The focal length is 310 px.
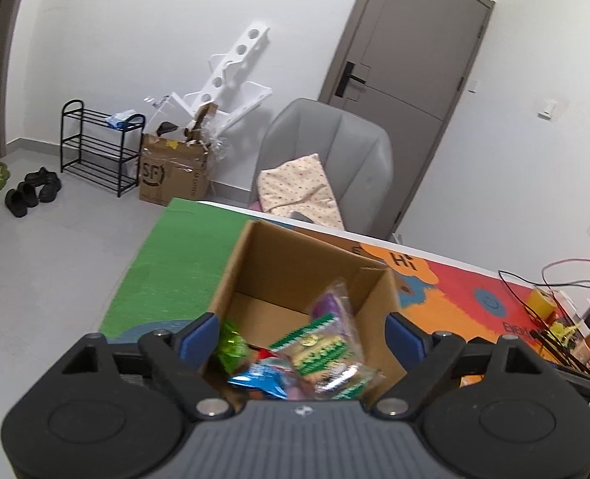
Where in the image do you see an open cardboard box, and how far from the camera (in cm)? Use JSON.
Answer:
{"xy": [265, 257], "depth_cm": 33.3}

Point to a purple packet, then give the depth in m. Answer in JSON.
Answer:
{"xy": [326, 304], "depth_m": 0.320}

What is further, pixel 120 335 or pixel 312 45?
pixel 312 45

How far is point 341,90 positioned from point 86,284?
1.792 metres

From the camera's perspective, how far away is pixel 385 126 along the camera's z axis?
1901 millimetres

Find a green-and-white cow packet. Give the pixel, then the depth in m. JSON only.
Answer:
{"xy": [326, 356], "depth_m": 0.239}

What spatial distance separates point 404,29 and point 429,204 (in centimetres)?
118.4

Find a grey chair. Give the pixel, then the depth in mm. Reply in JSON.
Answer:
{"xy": [331, 162], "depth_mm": 1127}

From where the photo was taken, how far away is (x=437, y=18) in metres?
1.464

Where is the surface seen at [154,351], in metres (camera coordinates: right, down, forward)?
(-0.043, 0.034, 0.083)

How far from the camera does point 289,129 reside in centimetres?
104.2

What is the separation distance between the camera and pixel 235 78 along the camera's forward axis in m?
1.662

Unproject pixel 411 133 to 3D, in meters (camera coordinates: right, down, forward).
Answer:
(0.796, -0.730, 1.920)

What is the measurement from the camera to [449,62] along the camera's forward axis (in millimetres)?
1630

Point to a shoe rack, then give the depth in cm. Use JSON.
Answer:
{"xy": [95, 146], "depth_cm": 183.6}

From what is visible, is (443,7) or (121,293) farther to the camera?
(443,7)

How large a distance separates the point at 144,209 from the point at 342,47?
1579mm

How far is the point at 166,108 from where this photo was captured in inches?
57.24

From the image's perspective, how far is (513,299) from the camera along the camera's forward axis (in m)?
0.605

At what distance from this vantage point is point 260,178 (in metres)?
1.016

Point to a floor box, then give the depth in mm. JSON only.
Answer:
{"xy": [174, 174], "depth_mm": 1671}

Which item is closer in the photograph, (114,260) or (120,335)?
(120,335)

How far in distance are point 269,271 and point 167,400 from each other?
0.282m
